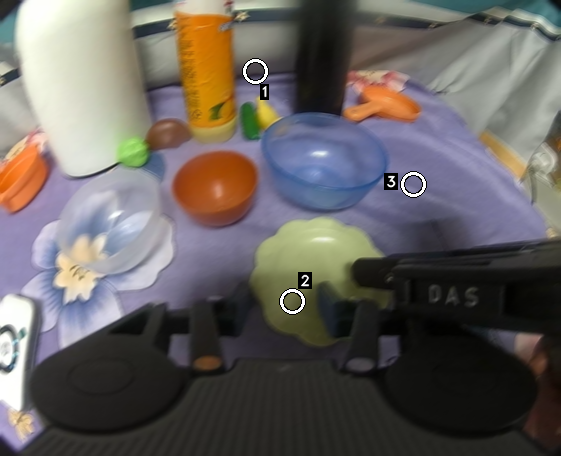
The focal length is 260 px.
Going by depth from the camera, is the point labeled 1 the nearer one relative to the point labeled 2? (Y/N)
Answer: N
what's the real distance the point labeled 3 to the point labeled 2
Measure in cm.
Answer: 17.6 cm
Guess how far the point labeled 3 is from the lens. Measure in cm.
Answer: 24.3 cm
